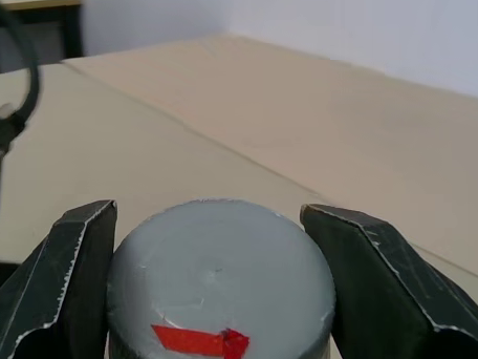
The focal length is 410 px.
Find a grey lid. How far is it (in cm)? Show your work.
Position in the image: (215, 266)
Edge pixels: (108, 291), (333, 291)
Apparent size = 333 - 108 = 225 px
Actual size ≈ 4.4 cm
Distance = focal length * actual size / apparent size = 410 * 4.4 / 225 = 8.0 cm
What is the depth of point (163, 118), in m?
0.508
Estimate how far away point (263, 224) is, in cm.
9.2
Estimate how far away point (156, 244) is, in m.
0.089
